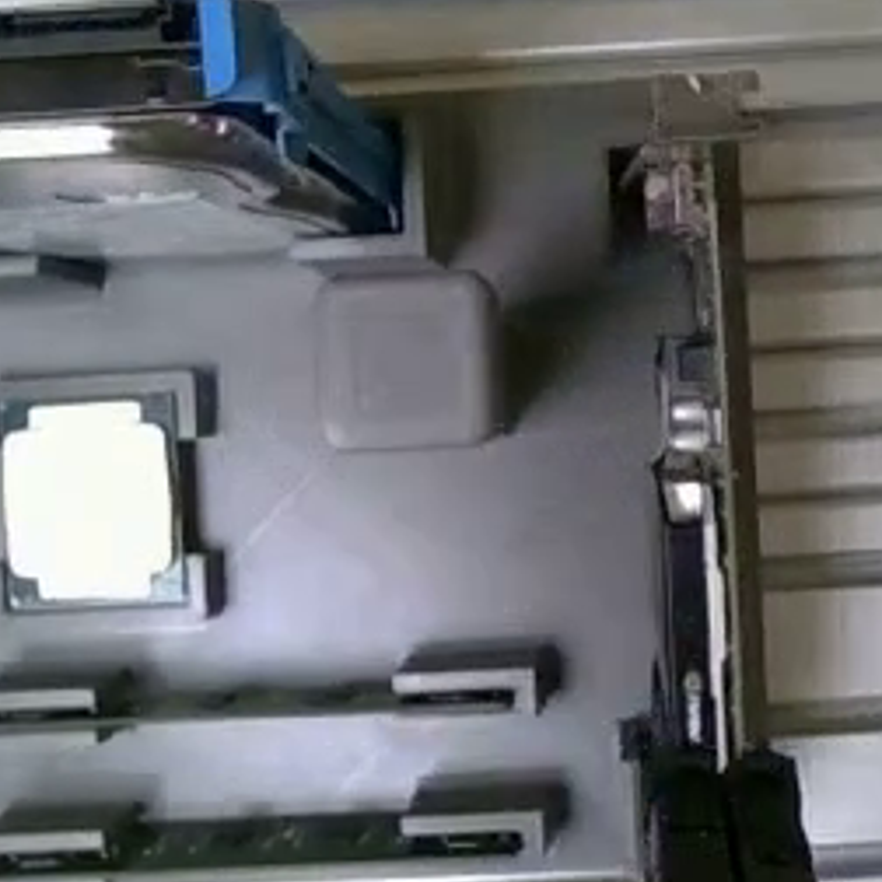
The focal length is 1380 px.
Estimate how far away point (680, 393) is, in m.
0.294
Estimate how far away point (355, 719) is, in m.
0.358
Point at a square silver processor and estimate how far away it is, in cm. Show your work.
Position in the image: (99, 505)
Edges: (98, 380), (104, 608)
Size in pixels = sqrt((104 - 98)^2 + (608 - 380)^2) = 228 px
Actual size: about 5.8 cm
Distance from the camera = focal length * actual size / size in pixels = 1380 * 5.8 / 228 = 35.1 cm
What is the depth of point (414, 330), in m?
0.220
